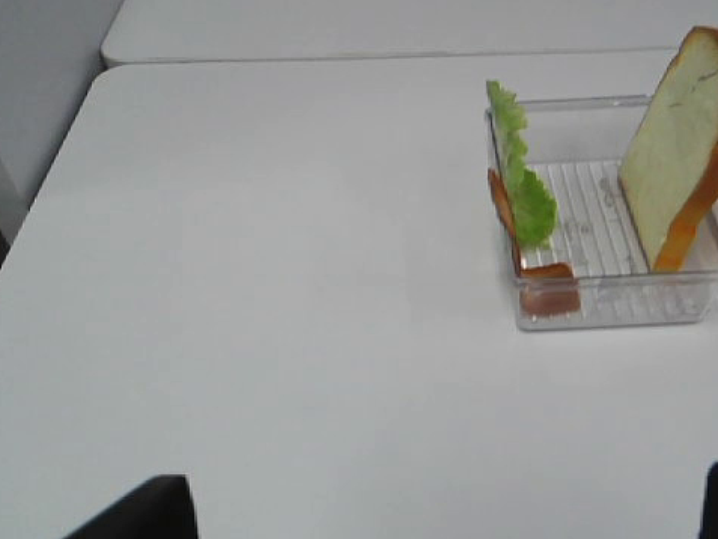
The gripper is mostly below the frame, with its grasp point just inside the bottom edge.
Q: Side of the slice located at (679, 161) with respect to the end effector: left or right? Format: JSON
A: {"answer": "right"}
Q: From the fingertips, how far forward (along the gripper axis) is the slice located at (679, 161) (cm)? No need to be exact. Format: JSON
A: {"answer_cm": 38}
